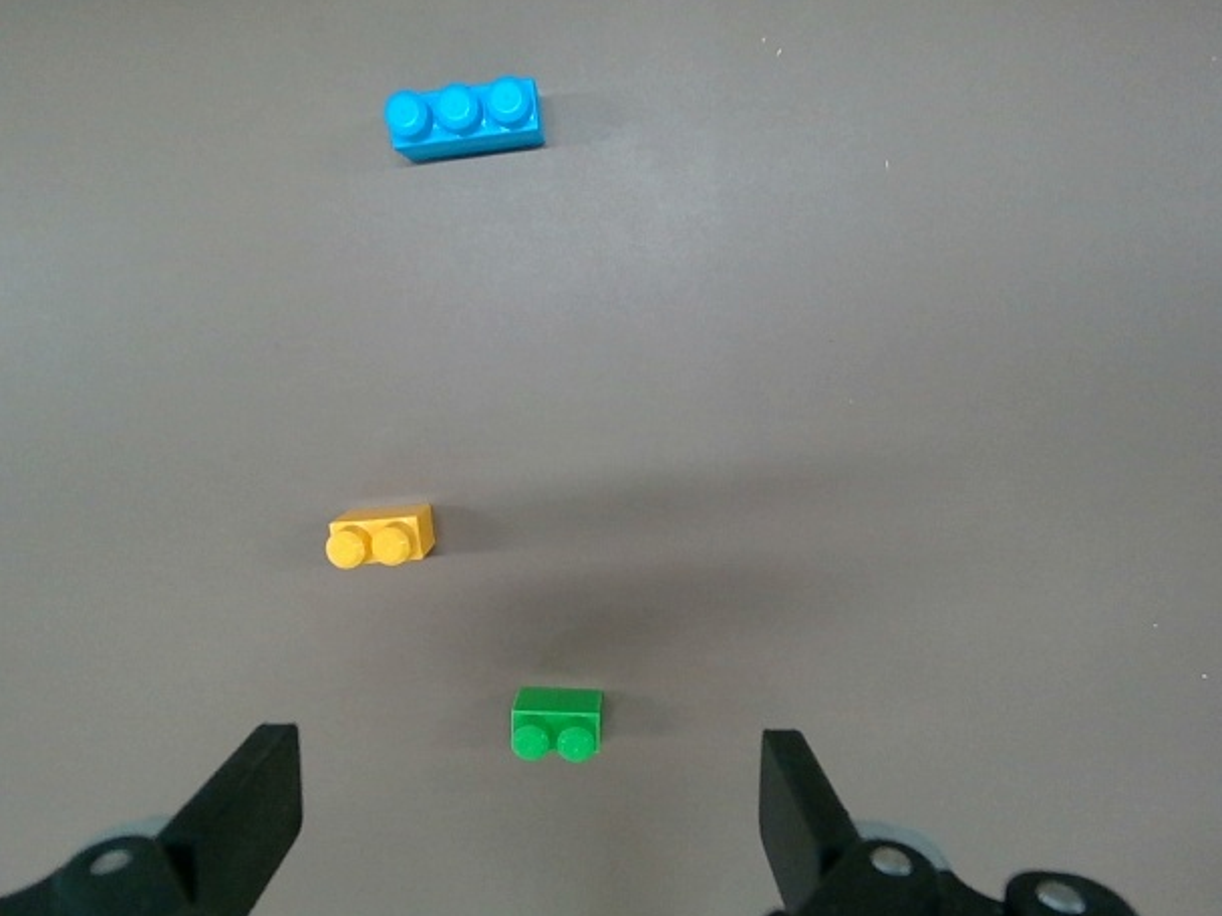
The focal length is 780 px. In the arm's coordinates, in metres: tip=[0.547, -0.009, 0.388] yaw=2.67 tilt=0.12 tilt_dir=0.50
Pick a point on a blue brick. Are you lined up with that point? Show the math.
Blue brick: at (460, 119)
Going straight down, the gripper lands at: (606, 433)
Gap right in the picture ~ -0.084 m
Gap up in the picture ~ 0.204 m
Picture right, in the arm's axes = (cos(yaw), sin(yaw)) = (cos(2.67), sin(2.67)) = (-0.891, 0.454)
Picture up, in the arm's axes = (-sin(yaw), cos(yaw)) = (-0.454, -0.891)
Move = gap right * picture right + gap up * picture up = -0.084 * (-0.891, 0.454) + 0.204 * (-0.454, -0.891) = (-0.018, -0.220) m
New position = tip + move = (0.547, -0.009) + (-0.018, -0.220) = (0.529, -0.229) m
Distance to move = sqrt((-0.018)**2 + (-0.220)**2) = 0.221 m
Lined up (within 0.02 m)? 0.221 >= 0.02, so no
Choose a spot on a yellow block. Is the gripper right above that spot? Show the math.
Yellow block: at (373, 536)
Going straight down, the gripper lands at: (606, 433)
Gap right in the picture ~ -0.154 m
Gap up in the picture ~ -0.059 m
Picture right, in the arm's axes = (cos(yaw), sin(yaw)) = (cos(2.67), sin(2.67)) = (-0.891, 0.454)
Picture up, in the arm's axes = (-sin(yaw), cos(yaw)) = (-0.454, -0.891)
Move = gap right * picture right + gap up * picture up = -0.154 * (-0.891, 0.454) + (-0.059) * (-0.454, -0.891) = (0.164, -0.017) m
New position = tip + move = (0.547, -0.009) + (0.164, -0.017) = (0.711, -0.026) m
Distance to move = sqrt(0.164**2 + (-0.017)**2) = 0.165 m
Lined up (within 0.02 m)? 0.165 >= 0.02, so no
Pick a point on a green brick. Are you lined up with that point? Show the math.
Green brick: at (558, 721)
Going straight down, the gripper lands at: (606, 433)
Gap right in the picture ~ -0.034 m
Gap up in the picture ~ -0.197 m
Picture right, in the arm's axes = (cos(yaw), sin(yaw)) = (cos(2.67), sin(2.67)) = (-0.891, 0.454)
Picture up, in the arm's axes = (-sin(yaw), cos(yaw)) = (-0.454, -0.891)
Move = gap right * picture right + gap up * picture up = -0.034 * (-0.891, 0.454) + (-0.197) * (-0.454, -0.891) = (0.120, 0.160) m
New position = tip + move = (0.547, -0.009) + (0.120, 0.160) = (0.667, 0.151) m
Distance to move = sqrt(0.120**2 + 0.160**2) = 0.200 m
Lined up (within 0.02 m)? 0.200 >= 0.02, so no
